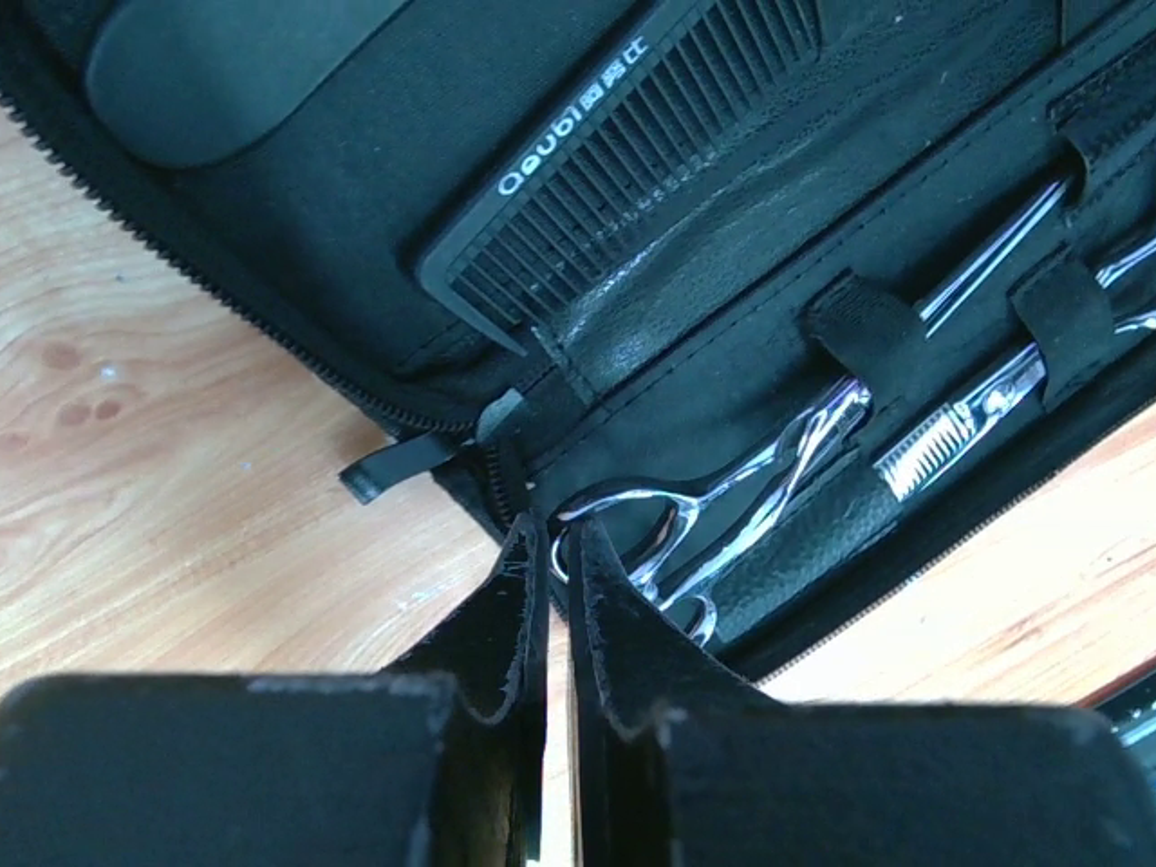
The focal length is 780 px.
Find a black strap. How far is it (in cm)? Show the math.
Position in the image: (1062, 307)
Opposite edges: (1033, 338), (1111, 313)
Span in pixels = sqrt((1111 - 1033)^2 + (338 - 313)^2) = 82 px
True span ≈ 2.0 cm
Depth = focal length * true span / span in pixels = 780 * 2.0 / 82 = 19.0 cm
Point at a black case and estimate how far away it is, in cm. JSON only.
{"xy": [945, 100], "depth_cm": 15.0}
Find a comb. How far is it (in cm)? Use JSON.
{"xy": [546, 230], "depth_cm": 13.4}
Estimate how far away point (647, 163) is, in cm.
13.4
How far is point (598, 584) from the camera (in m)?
0.105
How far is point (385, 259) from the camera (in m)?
0.131
